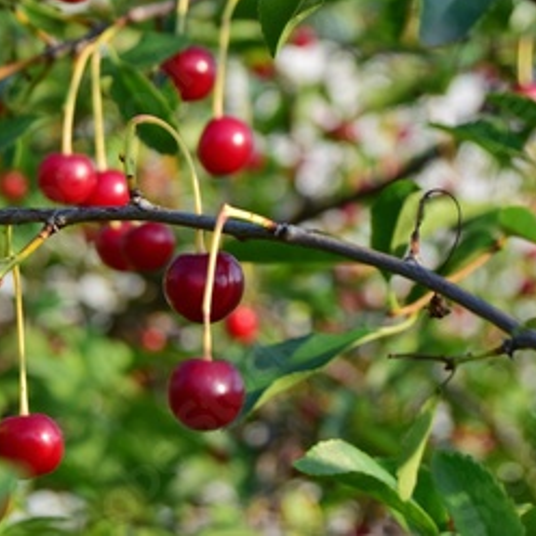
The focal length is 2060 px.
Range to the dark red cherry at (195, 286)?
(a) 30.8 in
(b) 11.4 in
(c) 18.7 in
c
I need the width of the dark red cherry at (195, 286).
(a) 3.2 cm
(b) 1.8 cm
b
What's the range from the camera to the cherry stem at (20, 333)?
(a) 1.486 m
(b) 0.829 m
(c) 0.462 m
c
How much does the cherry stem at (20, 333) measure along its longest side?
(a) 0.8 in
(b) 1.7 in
b
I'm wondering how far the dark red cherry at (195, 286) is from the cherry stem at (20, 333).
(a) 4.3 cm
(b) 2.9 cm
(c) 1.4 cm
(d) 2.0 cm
a
